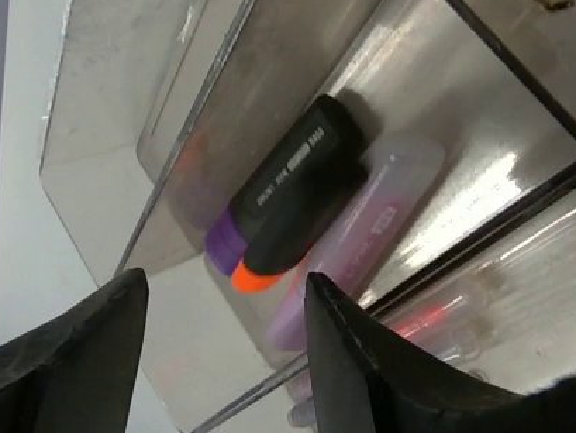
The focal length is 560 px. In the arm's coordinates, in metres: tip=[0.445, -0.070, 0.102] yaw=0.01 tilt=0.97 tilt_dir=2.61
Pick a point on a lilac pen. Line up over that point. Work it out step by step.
Lilac pen: at (379, 219)
Going straight down, the gripper lands at: (388, 215)
Gap right in the image ≈ -0.003 m
Gap up in the image ≈ -0.003 m
Image right, in the arm's axes = (cos(yaw), sin(yaw)) = (cos(0.01), sin(0.01)) = (1.000, 0.010)
Image up, in the arm's axes = (-sin(yaw), cos(yaw)) = (-0.010, 1.000)
Move = gap right × image right + gap up × image up = -0.003 × (1.000, 0.010) + (-0.003) × (-0.010, 1.000) = (-0.003, -0.003) m
New position = tip + move = (0.445, -0.070) + (-0.003, -0.003) = (0.442, -0.073) m
Length of the move = √((-0.003)² + (-0.003)²) = 0.004 m
Already lined up (within 0.02 m)? 0.004 < 0.02, so yes
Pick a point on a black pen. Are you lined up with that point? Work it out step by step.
Black pen: at (297, 184)
Going straight down, the gripper lands at: (388, 215)
Gap right in the image ≈ -0.032 m
Gap up in the image ≈ 0.004 m
Image right, in the arm's axes = (cos(yaw), sin(yaw)) = (cos(0.01), sin(0.01)) = (1.000, 0.010)
Image up, in the arm's axes = (-sin(yaw), cos(yaw)) = (-0.010, 1.000)
Move = gap right × image right + gap up × image up = -0.032 × (1.000, 0.010) + 0.004 × (-0.010, 1.000) = (-0.032, 0.004) m
New position = tip + move = (0.445, -0.070) + (-0.032, 0.004) = (0.413, -0.066) m
Length of the move = √((-0.032)² + 0.004²) = 0.032 m
Lined up (within 0.02 m)? 0.032 ≥ 0.02, so no
